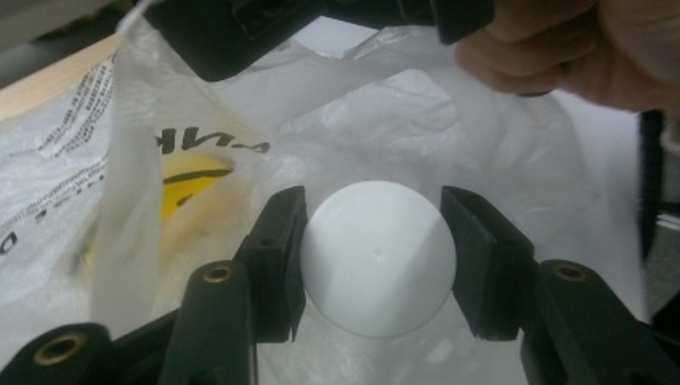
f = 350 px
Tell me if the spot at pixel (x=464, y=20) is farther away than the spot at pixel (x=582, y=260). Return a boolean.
False

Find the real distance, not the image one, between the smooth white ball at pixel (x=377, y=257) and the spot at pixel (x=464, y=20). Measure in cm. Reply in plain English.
7 centimetres

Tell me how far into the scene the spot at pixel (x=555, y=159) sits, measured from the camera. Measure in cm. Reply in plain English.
30 centimetres.

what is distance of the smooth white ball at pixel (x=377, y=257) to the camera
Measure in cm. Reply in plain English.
Approximately 8 centimetres.

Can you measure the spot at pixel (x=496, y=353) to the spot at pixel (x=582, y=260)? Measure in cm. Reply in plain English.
Roughly 10 centimetres in a straight line.

